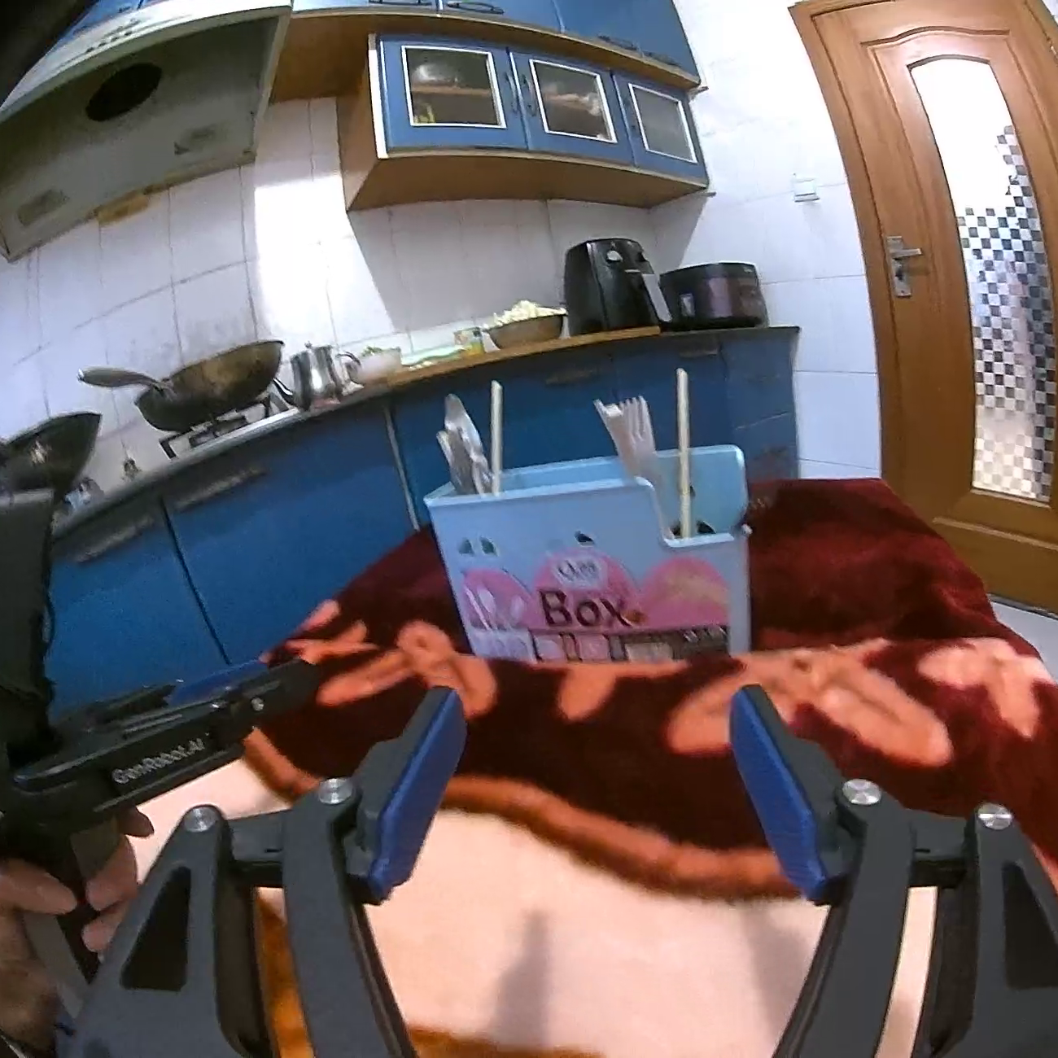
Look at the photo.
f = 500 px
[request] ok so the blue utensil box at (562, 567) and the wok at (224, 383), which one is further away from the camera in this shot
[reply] That would be the wok.
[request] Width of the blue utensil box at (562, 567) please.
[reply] The blue utensil box at (562, 567): about 12.9 centimetres.
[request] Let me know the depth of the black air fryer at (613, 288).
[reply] 113.1 centimetres.
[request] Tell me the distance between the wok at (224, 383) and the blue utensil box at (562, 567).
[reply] That's roughly 76.0 centimetres.
